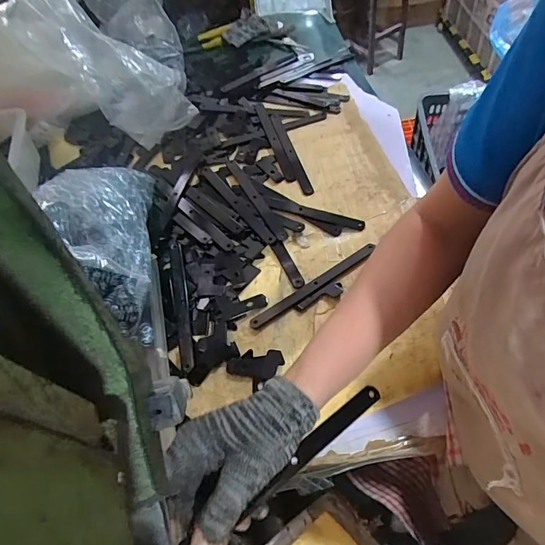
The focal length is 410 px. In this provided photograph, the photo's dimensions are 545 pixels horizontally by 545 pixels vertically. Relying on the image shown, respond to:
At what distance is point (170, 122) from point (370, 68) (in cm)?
211.5

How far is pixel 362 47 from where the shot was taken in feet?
7.352

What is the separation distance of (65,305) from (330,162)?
580 mm

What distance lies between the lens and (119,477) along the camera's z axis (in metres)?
0.152

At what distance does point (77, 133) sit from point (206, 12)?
17.14 inches

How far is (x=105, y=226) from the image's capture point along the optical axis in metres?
0.501

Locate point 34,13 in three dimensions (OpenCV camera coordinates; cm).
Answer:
(-35.6, -39.3, 67.2)

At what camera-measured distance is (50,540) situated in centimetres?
10.9

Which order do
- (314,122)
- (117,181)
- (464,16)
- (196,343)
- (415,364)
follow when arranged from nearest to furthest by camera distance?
(415,364), (196,343), (117,181), (314,122), (464,16)

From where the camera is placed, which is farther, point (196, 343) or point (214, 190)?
point (214, 190)

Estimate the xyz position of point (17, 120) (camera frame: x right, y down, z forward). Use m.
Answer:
(-0.400, -0.240, 0.699)

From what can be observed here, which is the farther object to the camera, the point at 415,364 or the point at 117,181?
the point at 117,181

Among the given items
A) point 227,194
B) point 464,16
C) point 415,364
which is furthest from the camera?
point 464,16

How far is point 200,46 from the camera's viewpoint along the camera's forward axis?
3.164 ft

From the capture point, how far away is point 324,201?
63.2 centimetres

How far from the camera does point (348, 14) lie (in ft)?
7.790

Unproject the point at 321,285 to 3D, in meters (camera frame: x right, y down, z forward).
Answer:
(0.068, 0.018, 0.534)

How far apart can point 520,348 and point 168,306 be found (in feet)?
1.459

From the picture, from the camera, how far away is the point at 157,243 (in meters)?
0.634

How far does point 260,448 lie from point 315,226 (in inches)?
14.96

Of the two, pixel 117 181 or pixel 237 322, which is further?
pixel 117 181

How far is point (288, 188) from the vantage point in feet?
2.163

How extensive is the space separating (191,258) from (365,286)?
1.034 feet
